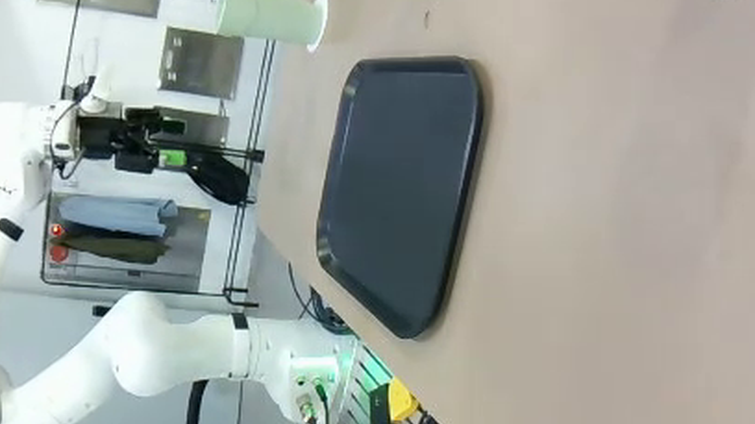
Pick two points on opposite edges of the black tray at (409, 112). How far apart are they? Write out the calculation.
Actual size ≈ 26.5 cm
Opposite edges: (372, 313), (421, 58)
Size in the image = √((421 − 372)² + (313 − 58)²) = 260 px
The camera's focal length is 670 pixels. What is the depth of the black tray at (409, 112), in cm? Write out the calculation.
Distance = focal length × actual size / size in the image = 670 × 26.5 / 260 = 68.3 cm
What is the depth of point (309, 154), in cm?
98.7
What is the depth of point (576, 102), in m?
0.427
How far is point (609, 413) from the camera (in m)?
0.379
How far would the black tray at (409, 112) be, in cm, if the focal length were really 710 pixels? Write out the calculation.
Distance = focal length × actual size / size in the image = 710 × 26.5 / 260 = 72.4 cm
